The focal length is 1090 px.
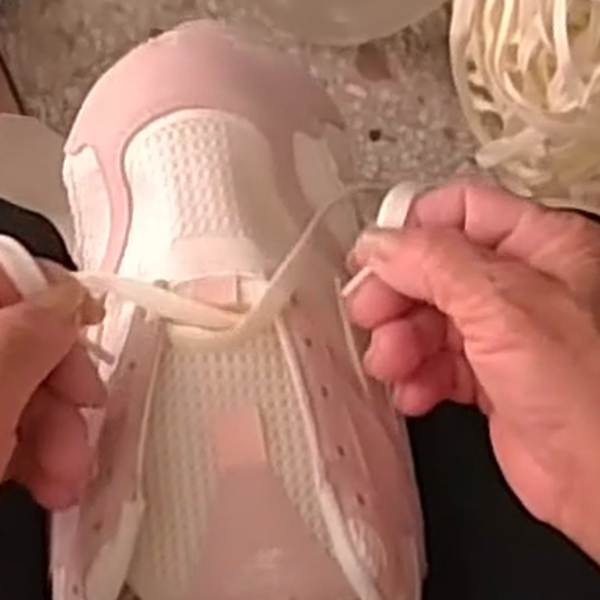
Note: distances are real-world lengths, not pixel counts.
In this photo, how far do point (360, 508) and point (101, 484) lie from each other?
80 millimetres

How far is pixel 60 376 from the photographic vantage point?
1.066ft

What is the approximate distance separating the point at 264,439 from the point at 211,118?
106 millimetres

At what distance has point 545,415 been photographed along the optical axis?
29.5 cm

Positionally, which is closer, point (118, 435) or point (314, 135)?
point (118, 435)

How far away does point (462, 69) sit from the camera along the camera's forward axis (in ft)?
2.203

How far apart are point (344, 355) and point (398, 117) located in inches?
19.39

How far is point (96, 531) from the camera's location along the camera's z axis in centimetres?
32.9

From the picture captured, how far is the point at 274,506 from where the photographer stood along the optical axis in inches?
13.53

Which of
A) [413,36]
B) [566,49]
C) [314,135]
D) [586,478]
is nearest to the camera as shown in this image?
[586,478]

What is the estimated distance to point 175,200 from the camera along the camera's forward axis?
0.352 m

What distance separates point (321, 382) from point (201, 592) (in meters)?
0.076

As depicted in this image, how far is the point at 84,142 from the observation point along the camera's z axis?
14.83 inches

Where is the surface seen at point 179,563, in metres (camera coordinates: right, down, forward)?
(-0.038, 0.082, 0.344)

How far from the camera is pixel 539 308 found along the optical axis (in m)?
0.299

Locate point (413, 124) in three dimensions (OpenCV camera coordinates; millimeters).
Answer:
(85, -132, 818)

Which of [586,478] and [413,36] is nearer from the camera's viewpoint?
[586,478]

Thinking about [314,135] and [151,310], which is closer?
[151,310]

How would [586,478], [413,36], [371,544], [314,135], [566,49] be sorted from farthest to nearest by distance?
[413,36] → [566,49] → [314,135] → [371,544] → [586,478]

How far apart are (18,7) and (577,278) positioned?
61.5 cm

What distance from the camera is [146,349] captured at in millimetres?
345

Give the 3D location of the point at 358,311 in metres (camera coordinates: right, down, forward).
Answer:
(0.018, 0.004, 0.341)

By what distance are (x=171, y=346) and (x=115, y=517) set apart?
0.055 metres
